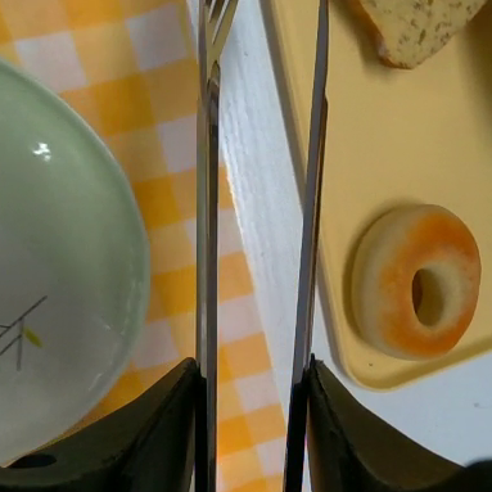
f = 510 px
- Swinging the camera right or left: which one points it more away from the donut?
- Left.
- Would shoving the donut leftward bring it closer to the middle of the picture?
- Yes.
